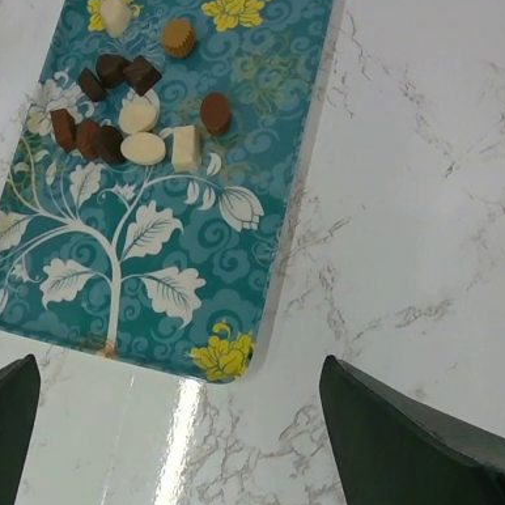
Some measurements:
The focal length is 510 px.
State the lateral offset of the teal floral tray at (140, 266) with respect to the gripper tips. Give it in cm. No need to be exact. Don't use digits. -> three centimetres left
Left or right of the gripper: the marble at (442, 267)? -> right
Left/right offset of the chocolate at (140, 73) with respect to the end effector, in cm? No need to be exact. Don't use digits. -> three centimetres left
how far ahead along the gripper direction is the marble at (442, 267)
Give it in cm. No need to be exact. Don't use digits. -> sixteen centimetres
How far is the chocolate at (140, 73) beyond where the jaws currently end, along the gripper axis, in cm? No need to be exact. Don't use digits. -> thirty-six centimetres
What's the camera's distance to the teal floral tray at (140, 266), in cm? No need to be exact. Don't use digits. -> forty-two centimetres
